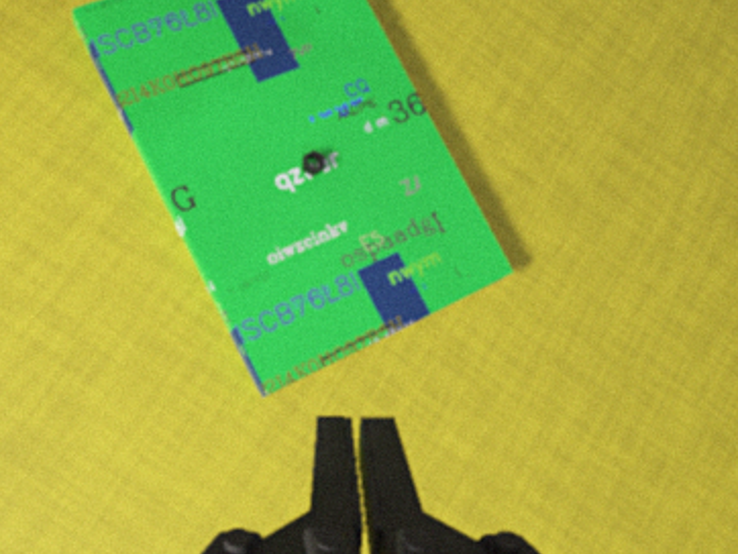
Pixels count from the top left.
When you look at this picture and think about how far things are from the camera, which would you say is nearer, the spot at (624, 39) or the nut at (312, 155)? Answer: The nut at (312, 155).
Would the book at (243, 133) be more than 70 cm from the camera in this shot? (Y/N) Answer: N.
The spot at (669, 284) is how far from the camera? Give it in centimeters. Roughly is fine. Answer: 40 cm.
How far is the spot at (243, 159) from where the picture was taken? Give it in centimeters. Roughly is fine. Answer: 34 cm.
